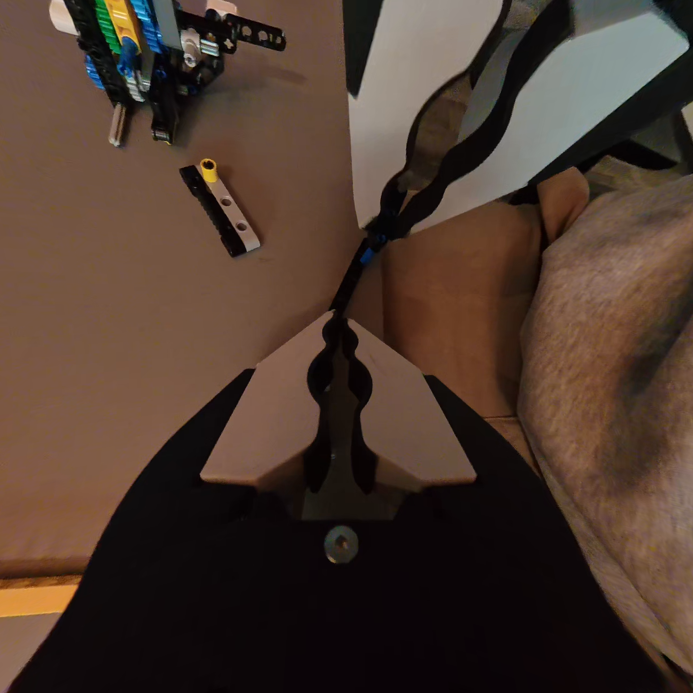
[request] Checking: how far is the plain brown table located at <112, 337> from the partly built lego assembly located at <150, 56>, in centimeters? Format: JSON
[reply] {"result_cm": 14.5}
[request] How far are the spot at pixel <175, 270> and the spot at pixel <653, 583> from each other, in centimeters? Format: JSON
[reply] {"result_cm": 24.9}
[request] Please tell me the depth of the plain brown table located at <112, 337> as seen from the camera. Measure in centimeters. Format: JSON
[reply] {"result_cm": 13.0}
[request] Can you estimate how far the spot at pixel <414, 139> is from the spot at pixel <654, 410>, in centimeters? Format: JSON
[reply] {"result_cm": 15.6}
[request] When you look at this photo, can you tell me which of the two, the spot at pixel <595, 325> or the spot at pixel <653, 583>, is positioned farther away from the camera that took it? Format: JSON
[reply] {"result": "spot at pixel <595, 325>"}
